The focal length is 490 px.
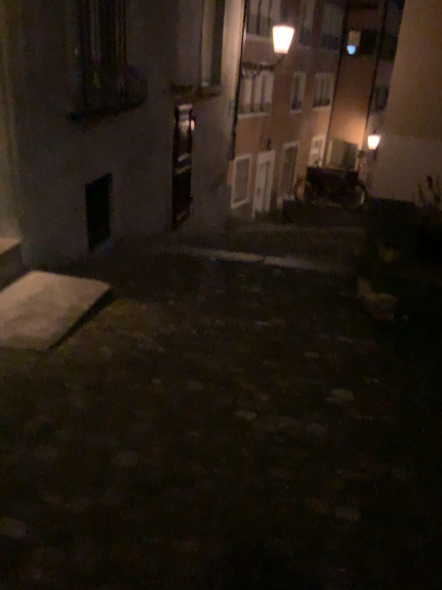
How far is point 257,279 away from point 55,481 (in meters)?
3.06

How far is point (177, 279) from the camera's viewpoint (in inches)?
170

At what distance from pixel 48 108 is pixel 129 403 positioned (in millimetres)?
2461

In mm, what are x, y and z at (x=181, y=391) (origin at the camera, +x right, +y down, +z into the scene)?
(-191, 515, 2469)

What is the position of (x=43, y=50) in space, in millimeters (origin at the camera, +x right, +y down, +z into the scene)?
(-1249, -1683, 3502)

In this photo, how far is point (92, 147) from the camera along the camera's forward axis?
4.54m

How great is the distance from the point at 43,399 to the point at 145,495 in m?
0.78

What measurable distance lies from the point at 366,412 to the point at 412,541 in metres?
0.81

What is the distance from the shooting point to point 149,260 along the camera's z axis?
4.81m

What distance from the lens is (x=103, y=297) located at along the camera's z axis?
3.50 meters

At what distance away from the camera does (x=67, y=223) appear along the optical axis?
4188 mm

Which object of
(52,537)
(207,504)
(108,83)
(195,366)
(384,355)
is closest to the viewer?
(52,537)

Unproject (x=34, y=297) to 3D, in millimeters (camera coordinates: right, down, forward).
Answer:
(-1227, 58, 3268)

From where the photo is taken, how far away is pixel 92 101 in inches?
166

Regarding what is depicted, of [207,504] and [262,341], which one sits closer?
[207,504]

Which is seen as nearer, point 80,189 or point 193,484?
point 193,484

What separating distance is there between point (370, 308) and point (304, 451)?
2004mm

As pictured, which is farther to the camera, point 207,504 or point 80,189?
point 80,189

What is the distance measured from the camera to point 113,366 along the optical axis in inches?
103

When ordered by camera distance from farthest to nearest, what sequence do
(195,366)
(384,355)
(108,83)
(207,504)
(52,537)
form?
(108,83), (384,355), (195,366), (207,504), (52,537)

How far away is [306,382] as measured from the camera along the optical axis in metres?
2.69

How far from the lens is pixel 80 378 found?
8.11ft

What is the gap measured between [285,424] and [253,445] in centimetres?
25
